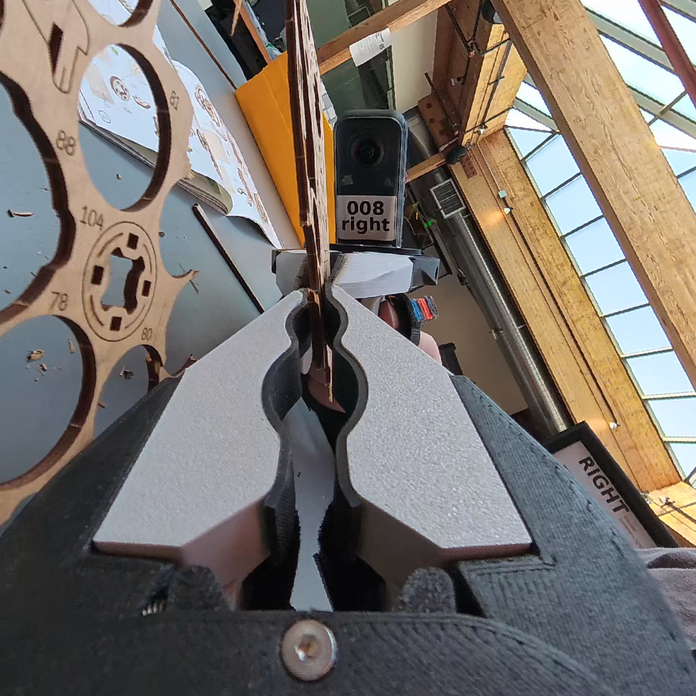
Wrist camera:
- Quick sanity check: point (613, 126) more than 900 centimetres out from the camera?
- No.
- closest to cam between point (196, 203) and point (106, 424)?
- That would be point (106, 424).
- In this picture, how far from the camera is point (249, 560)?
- The camera is 7.2 centimetres from point (249, 560).
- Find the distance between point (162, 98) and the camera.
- About 8.9 centimetres.
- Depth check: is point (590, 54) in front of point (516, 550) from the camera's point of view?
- No.
